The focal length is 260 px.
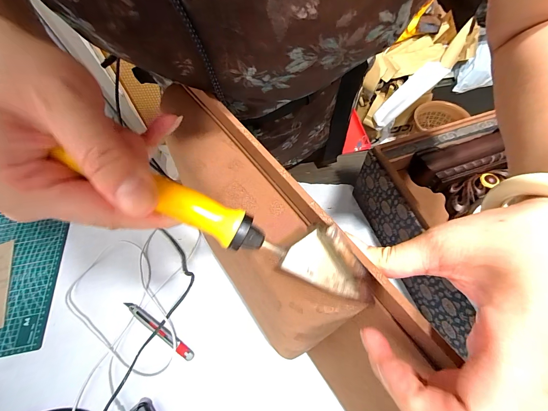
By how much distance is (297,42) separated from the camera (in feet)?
0.57

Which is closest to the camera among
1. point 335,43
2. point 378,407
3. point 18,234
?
point 335,43

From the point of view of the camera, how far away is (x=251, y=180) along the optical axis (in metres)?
0.21

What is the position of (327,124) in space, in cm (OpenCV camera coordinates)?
(9.6, -14.4, 46.0)

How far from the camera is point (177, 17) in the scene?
173 mm

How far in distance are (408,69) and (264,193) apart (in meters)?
1.28

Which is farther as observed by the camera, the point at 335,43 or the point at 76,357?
the point at 76,357

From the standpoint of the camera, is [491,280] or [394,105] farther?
[394,105]

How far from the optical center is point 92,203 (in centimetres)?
11.9

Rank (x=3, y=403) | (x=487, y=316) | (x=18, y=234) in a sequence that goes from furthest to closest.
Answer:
(x=18, y=234)
(x=3, y=403)
(x=487, y=316)

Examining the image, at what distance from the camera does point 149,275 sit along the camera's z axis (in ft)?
1.59

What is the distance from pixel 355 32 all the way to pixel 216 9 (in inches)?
3.74

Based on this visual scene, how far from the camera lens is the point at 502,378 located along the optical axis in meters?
0.09

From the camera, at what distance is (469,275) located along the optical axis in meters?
0.12

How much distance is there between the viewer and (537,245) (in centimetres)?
11.2

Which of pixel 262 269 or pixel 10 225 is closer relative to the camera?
pixel 262 269

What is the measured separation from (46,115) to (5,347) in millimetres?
565

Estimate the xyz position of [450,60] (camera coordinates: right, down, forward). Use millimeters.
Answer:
(753, -620, 1105)

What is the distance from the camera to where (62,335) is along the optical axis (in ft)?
1.51

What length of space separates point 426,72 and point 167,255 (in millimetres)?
1273

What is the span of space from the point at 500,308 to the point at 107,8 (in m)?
0.26

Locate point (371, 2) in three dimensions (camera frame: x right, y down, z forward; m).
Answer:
(0.063, -0.131, 0.167)
